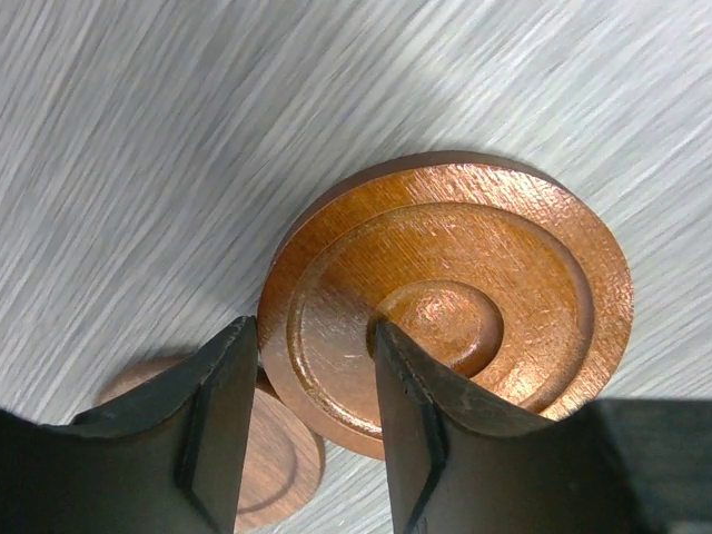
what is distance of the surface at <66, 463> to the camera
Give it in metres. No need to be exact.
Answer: 0.04 m
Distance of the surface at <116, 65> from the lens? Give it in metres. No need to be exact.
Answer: 0.12 m
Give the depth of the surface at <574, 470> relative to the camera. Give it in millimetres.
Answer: 39 mm
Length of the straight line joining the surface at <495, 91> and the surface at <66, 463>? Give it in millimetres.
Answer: 117 mm
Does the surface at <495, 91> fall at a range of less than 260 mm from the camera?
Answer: yep
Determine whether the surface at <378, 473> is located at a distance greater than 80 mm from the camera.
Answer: yep
